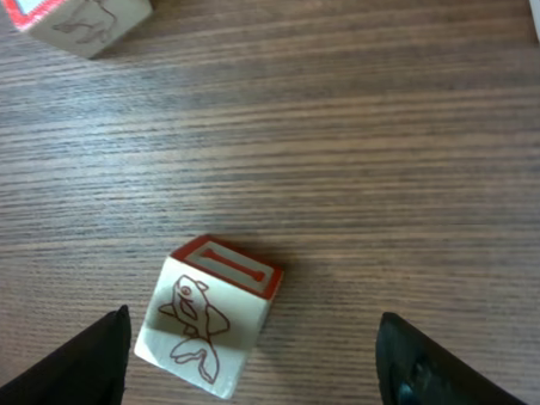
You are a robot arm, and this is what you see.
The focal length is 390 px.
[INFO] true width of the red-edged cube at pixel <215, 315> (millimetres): 29
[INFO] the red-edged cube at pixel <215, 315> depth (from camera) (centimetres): 9.8
